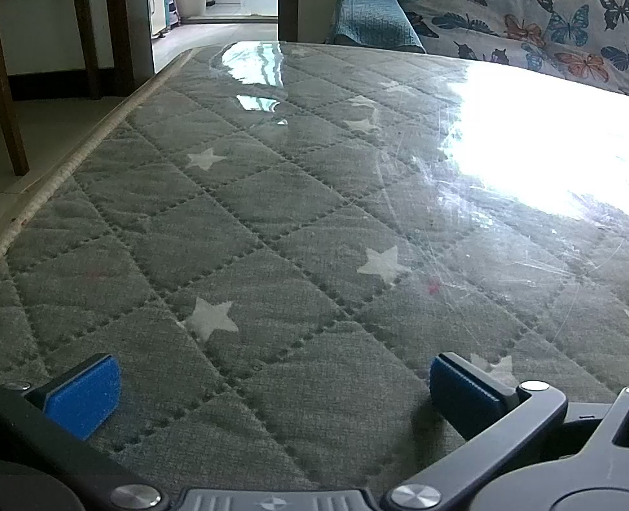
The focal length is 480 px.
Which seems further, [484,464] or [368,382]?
[368,382]

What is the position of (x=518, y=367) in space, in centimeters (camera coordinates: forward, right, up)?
(16.2, 7.5, -4.1)

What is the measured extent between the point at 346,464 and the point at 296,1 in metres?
1.952

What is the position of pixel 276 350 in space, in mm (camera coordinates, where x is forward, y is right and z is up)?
(165, -13, -33)

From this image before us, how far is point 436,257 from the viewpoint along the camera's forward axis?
0.685 ft

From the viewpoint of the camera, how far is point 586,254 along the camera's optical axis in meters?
0.216

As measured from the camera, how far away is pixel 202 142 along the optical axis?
285mm

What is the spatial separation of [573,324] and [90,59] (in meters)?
2.264

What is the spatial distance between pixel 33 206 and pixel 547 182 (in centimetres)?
29.7

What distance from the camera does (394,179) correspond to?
259mm

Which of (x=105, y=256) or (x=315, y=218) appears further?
(x=315, y=218)

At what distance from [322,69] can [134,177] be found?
221mm

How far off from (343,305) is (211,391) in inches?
2.39

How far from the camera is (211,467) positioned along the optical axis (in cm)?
12.9

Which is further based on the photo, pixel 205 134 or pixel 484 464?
pixel 205 134

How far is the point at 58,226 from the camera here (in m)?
0.214

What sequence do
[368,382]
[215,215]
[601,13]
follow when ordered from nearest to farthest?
[368,382], [215,215], [601,13]

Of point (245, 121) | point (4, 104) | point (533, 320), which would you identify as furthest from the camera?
point (4, 104)

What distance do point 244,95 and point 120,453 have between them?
286 mm

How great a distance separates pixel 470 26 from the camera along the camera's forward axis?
1480 mm

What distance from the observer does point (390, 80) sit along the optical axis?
15.22 inches

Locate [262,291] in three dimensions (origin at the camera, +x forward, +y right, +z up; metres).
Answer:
(0.188, -0.020, -0.014)

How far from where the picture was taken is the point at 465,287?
0.636 feet
